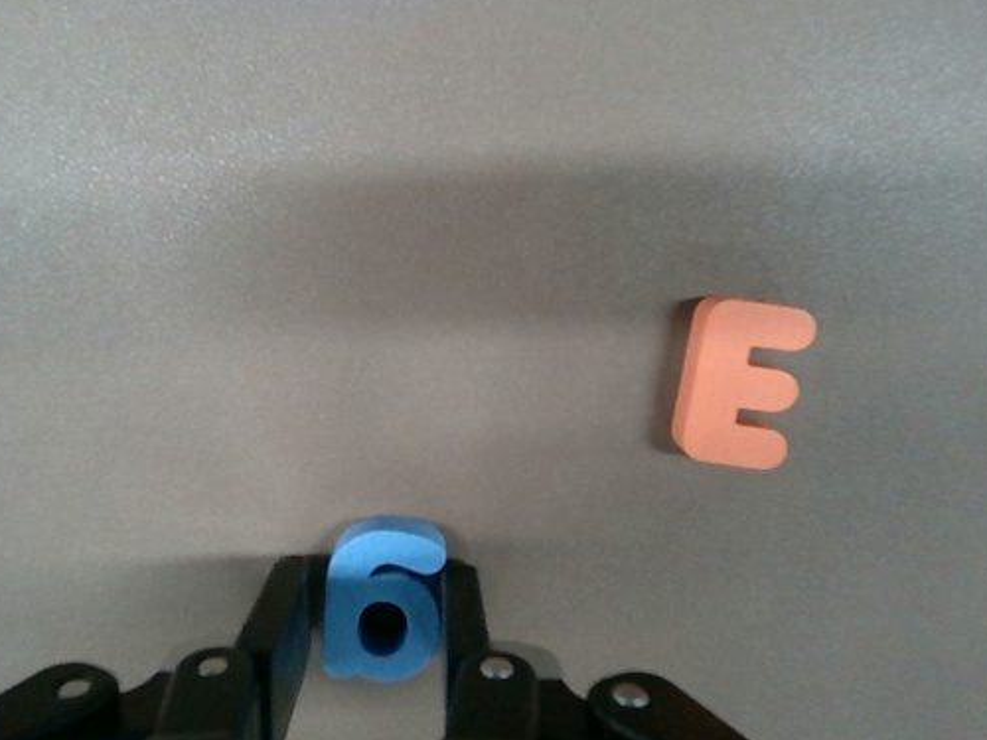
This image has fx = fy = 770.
the blue letter seen at x=381, y=594 distance from lens (inches): 6
